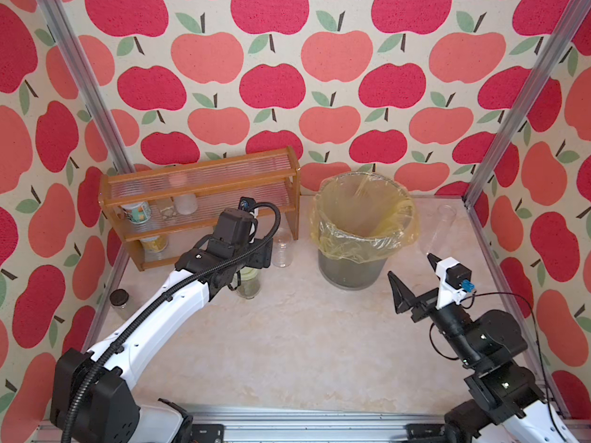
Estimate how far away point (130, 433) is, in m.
0.455
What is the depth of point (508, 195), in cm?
106.9
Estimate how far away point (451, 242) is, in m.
1.116
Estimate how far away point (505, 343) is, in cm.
50.7
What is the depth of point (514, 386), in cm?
53.9
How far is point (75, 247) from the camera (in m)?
0.903
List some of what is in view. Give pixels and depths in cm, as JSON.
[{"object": "white bottle on shelf", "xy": [186, 204], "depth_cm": 97.1}, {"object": "metal mesh trash bin", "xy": [339, 272], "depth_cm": 97.3}, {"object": "small glass jar on shelf", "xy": [169, 215], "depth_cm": 96.4}, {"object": "yellow container lower shelf", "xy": [156, 243], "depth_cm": 103.4}]
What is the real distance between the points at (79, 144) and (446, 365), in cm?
111.0
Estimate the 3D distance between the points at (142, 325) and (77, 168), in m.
0.634
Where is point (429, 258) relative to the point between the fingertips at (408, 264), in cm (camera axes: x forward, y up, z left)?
0.8, 1.2, -4.5
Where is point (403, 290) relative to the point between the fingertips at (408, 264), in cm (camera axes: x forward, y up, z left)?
-6.5, -3.9, 3.2
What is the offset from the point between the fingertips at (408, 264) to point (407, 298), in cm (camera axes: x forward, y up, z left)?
-8.1, -5.1, 3.0
